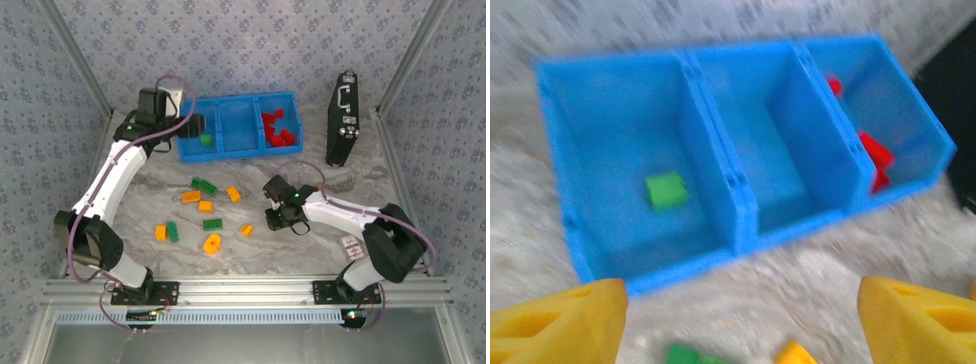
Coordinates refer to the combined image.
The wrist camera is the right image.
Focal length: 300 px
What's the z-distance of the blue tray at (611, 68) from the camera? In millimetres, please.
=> Roughly 320 mm.
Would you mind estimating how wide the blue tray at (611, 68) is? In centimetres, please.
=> Best guess: 24.4 cm.
